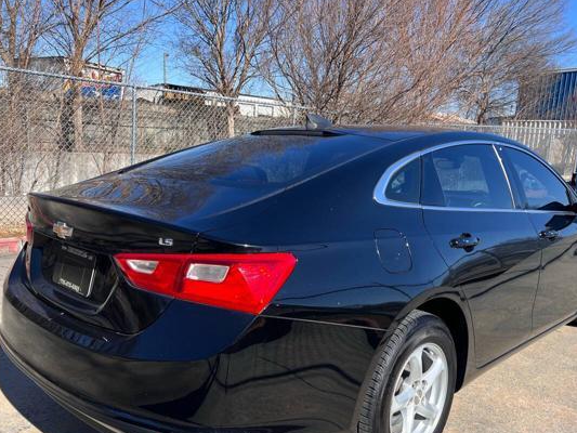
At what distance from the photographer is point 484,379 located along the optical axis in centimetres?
371

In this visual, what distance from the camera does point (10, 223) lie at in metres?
7.88

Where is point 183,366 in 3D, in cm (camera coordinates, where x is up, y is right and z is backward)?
(-51, -36, -195)

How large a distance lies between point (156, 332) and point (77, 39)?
8641 millimetres

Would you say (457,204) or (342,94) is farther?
(342,94)

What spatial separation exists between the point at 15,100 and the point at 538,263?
694cm

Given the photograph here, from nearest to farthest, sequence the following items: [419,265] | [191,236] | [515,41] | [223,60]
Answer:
[191,236] → [419,265] → [223,60] → [515,41]

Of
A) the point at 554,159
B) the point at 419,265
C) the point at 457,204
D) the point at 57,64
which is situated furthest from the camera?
the point at 554,159

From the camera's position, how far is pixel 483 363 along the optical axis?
10.1 ft

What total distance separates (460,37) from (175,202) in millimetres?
11186

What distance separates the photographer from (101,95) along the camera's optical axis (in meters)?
8.61

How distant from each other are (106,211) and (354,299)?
3.36ft

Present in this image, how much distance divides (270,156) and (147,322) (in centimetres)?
117

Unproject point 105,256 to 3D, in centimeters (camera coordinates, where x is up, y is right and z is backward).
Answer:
(-15, -70, -221)

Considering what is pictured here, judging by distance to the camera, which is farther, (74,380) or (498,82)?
(498,82)

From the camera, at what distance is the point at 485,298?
9.67 ft

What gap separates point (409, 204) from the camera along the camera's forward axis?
105 inches

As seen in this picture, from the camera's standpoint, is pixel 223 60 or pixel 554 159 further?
pixel 554 159

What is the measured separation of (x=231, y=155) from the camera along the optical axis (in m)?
3.05

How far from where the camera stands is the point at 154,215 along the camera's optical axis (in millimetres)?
2159

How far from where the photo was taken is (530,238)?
340cm

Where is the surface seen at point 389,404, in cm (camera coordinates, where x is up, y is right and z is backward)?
(-79, 43, -238)

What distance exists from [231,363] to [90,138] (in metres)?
7.42
